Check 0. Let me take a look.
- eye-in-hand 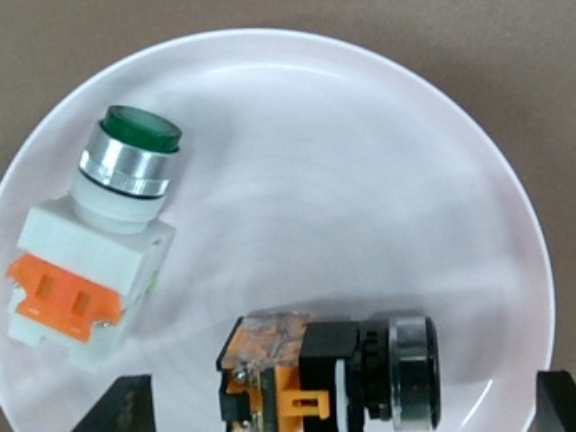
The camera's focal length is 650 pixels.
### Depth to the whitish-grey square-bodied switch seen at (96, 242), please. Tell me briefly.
20.5 cm.

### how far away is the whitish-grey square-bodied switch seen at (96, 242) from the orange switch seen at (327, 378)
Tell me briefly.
It comes to 8.0 cm.

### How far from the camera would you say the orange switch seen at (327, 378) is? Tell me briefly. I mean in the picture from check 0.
It's 19.9 cm away.

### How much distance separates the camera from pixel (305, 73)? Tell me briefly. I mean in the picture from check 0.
Approximately 20.5 cm.

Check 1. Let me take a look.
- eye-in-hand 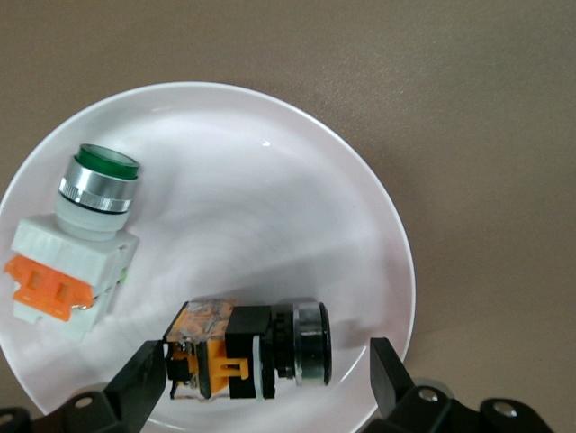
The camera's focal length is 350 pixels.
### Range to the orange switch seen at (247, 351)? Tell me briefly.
I'd estimate 13.8 cm.

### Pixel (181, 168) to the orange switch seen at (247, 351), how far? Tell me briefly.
That's roughly 8.4 cm.

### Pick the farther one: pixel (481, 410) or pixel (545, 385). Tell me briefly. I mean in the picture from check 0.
Farther: pixel (481, 410)

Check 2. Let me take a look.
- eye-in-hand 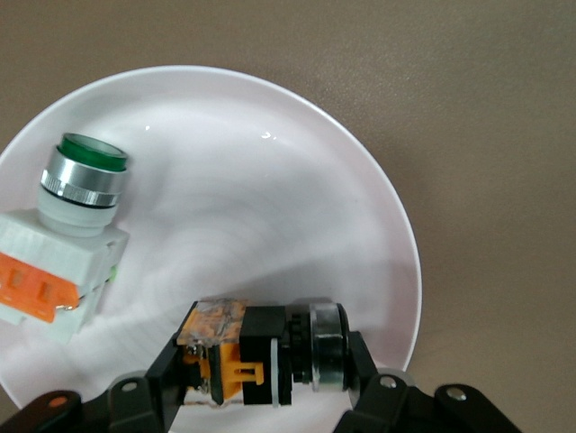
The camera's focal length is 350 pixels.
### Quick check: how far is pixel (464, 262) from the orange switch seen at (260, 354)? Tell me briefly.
Just about 10.0 cm.

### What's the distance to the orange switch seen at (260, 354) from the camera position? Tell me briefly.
About 12.7 cm.

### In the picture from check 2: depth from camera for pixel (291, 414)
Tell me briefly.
Somewhere near 16.9 cm.

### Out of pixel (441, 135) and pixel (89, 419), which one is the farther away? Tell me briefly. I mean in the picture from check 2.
It would be pixel (441, 135).

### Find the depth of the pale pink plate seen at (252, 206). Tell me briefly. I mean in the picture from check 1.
16.0 cm or so.

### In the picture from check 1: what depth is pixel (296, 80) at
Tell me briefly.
Maybe 15.2 cm.

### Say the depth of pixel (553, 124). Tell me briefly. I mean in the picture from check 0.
I'd estimate 20.2 cm.

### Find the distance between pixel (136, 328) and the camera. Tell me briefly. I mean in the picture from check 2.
Depth: 16.4 cm.

